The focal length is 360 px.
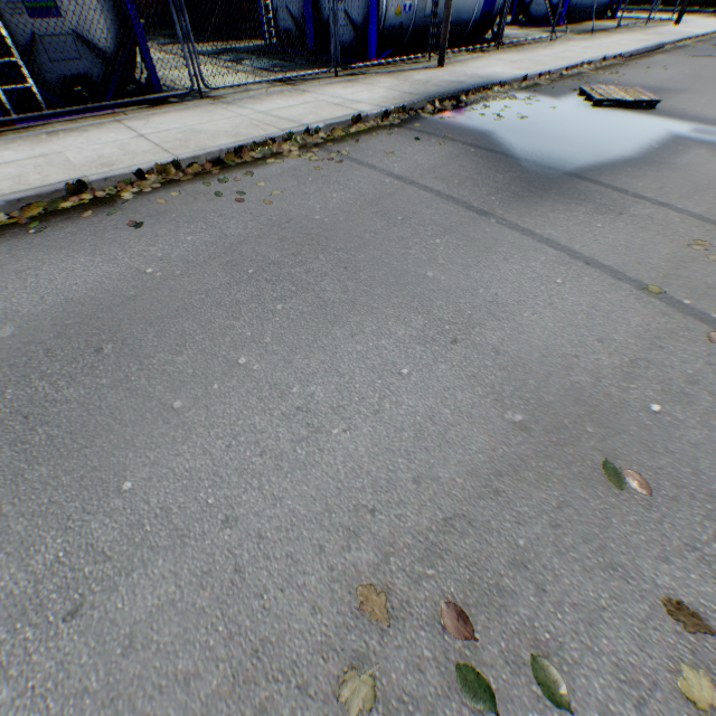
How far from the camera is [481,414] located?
2.35 m

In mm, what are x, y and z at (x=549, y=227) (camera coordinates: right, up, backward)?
(2200, 1495, -4105)

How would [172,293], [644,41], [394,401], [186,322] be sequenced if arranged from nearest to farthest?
[394,401] < [186,322] < [172,293] < [644,41]

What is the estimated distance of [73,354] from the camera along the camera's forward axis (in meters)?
2.75

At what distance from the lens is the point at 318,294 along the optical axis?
3250mm

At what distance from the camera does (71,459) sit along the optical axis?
214cm

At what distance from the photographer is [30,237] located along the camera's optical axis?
401 centimetres

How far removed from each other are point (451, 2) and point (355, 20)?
2821mm

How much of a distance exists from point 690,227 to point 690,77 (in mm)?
10688

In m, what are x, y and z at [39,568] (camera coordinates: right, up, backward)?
(-1.55, -1.03, -1.74)

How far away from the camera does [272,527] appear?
1.87m

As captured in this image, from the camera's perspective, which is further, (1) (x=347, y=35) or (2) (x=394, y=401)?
(1) (x=347, y=35)

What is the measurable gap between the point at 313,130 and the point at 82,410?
6.01 metres

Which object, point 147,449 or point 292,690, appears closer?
point 292,690

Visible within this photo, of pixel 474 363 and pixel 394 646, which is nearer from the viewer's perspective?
pixel 394 646

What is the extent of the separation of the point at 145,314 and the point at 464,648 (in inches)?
125

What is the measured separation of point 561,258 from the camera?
3.65m

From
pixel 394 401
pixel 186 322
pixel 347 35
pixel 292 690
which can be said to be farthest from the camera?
pixel 347 35

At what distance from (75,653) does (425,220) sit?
444cm

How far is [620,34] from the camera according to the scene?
16.6 metres

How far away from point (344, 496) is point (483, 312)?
6.42ft

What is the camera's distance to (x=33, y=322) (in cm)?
300

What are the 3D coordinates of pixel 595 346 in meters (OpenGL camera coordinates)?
(1.84, 0.09, -2.78)
